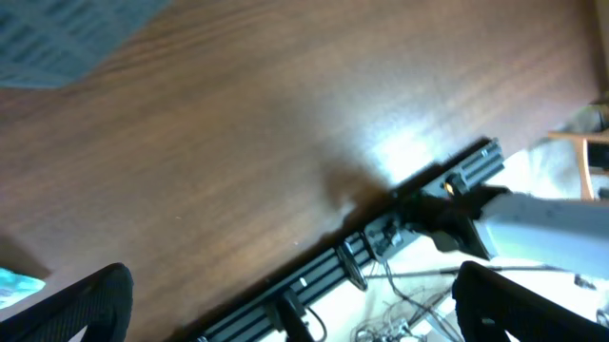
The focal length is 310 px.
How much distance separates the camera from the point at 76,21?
0.20m

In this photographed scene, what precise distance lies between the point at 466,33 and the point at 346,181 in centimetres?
32.6

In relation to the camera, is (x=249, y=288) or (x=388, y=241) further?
(x=388, y=241)

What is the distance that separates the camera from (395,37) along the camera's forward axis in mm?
468

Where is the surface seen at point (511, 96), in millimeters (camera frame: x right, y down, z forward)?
(377, -138, 560)

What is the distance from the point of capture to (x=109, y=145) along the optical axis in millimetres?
357

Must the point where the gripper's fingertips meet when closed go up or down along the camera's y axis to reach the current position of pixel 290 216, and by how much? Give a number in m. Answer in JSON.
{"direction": "down", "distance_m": 0.030}

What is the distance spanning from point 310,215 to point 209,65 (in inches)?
9.58

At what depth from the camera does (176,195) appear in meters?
0.39

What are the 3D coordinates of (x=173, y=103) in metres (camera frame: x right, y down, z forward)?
(-0.161, -0.084, 0.375)

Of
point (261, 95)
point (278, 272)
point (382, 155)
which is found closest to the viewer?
point (261, 95)

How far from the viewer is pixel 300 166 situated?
17.25 inches

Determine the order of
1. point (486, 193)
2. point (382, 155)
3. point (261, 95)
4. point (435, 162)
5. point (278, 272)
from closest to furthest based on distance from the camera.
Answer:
point (486, 193), point (261, 95), point (278, 272), point (382, 155), point (435, 162)

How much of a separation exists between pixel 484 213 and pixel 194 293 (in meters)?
0.37

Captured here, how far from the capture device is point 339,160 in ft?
1.50

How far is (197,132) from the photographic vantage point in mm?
388

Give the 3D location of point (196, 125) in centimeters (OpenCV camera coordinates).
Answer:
(-13.7, -5.7, 38.6)

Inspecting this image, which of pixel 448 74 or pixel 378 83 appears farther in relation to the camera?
pixel 448 74

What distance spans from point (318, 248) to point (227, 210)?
0.15 metres

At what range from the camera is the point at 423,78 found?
19.38 inches

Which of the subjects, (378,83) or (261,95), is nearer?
(261,95)

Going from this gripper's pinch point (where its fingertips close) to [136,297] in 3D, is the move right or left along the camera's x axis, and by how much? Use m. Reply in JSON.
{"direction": "left", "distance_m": 0.047}

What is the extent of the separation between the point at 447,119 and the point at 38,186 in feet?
1.88

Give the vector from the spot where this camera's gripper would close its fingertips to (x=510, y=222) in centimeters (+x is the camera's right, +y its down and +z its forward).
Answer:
(20.2, 1.7, 20.5)

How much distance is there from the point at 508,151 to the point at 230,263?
53.0 cm

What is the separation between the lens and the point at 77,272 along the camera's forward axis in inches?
14.12

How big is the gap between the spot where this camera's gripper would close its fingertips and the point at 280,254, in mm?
358
